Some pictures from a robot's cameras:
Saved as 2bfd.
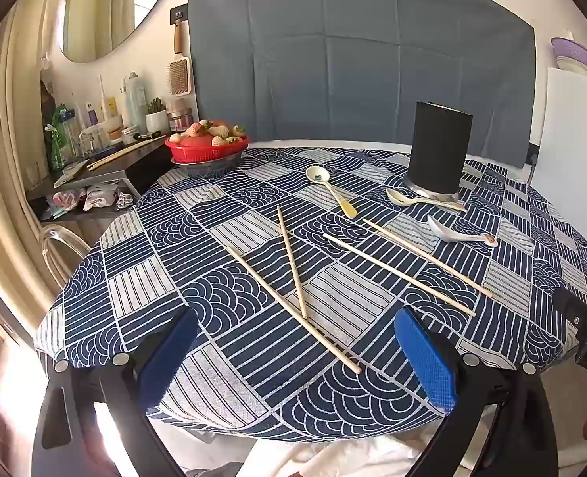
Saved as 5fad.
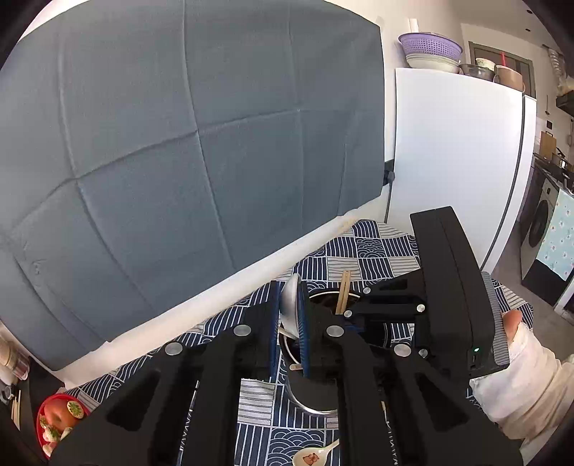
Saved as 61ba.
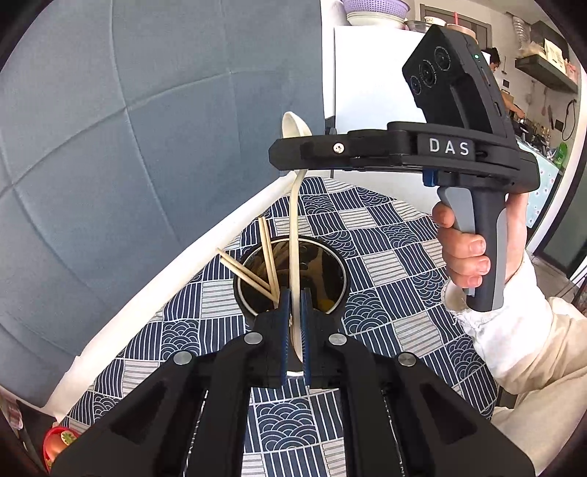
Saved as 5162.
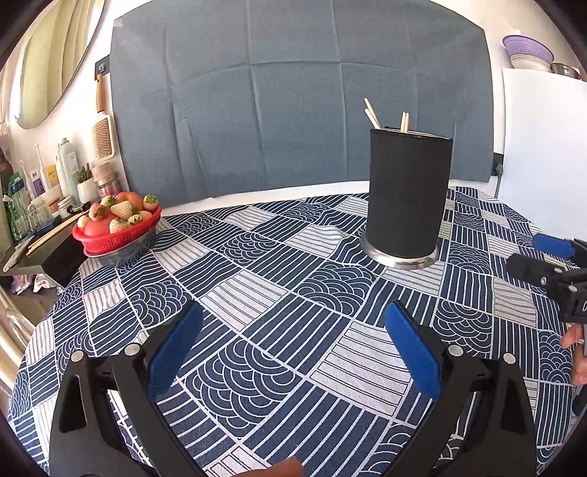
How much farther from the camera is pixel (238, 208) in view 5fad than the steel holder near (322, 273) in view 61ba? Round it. 7 in
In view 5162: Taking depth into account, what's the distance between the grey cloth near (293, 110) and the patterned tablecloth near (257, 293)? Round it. 16 in
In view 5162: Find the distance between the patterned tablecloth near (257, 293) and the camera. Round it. 9 in
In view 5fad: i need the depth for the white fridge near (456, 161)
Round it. 21 in
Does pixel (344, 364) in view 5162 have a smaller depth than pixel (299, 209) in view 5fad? Yes
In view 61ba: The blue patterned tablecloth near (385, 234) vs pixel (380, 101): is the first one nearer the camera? Yes
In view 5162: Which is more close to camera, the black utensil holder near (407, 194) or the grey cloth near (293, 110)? The black utensil holder
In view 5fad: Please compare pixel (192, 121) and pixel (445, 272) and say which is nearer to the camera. Pixel (445, 272)
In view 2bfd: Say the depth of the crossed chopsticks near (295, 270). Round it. 9 in
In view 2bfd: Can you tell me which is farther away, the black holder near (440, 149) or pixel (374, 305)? The black holder near (440, 149)
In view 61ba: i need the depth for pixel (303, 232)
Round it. 19 in
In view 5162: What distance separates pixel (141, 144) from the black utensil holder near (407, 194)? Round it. 23 in
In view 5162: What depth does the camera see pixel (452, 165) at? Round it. 21 in
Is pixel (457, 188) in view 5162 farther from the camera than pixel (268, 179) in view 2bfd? Yes
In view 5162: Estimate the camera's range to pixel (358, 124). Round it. 19 in
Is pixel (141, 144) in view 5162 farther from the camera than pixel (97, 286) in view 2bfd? Yes
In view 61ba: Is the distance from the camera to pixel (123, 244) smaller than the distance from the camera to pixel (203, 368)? No
